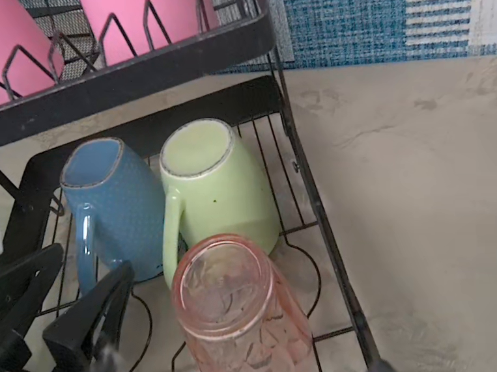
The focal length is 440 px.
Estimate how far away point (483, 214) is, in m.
0.37
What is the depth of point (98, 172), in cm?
34.9
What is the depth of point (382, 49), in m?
0.55
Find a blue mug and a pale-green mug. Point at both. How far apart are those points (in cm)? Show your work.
Blue mug: at (114, 193), depth ≈ 34.6 cm
Pale-green mug: at (218, 196), depth ≈ 31.8 cm
Gap in the image plane ≈ 8.3 cm
Depth gap = 34.6 - 31.8 = 2.8 cm
Distance = sqrt(gap in the image plane^2 + depth gap^2) = sqrt(8.3^2 + 2.8^2) = 8.8 cm
